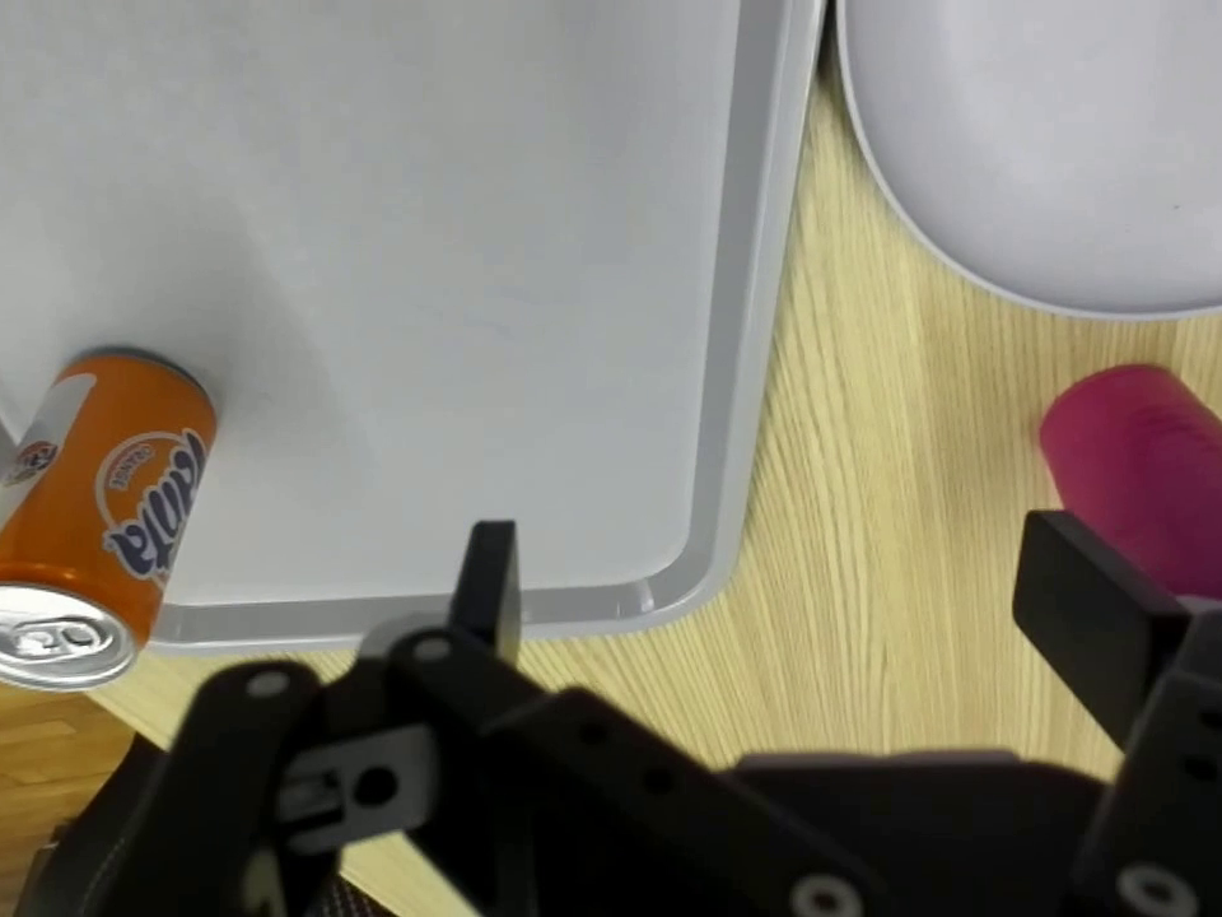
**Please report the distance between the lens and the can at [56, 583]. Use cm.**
26.1

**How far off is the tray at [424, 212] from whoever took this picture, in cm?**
29.7

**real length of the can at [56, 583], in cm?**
11.4

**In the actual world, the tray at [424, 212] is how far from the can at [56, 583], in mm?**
153

